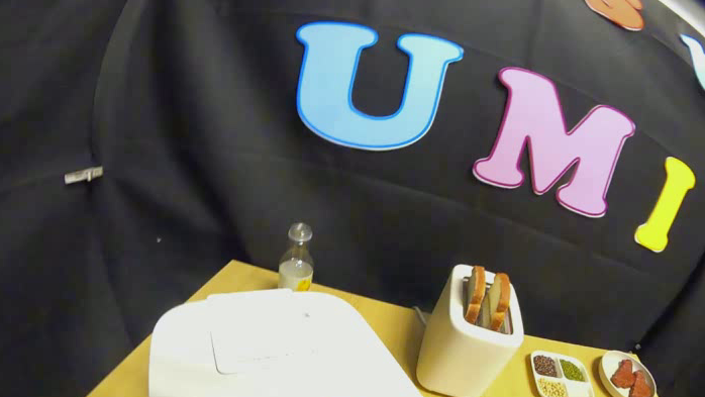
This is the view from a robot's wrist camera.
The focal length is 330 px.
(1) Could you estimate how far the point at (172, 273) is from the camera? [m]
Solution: Looks like 0.747 meters.
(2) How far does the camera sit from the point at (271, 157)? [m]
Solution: I'd estimate 0.659 meters.
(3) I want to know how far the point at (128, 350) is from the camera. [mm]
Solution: Around 748 millimeters.
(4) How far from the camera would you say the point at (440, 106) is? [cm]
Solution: 60.0 centimeters from the camera.
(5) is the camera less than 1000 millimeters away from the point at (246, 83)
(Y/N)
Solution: Y
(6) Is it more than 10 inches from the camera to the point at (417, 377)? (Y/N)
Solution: Y
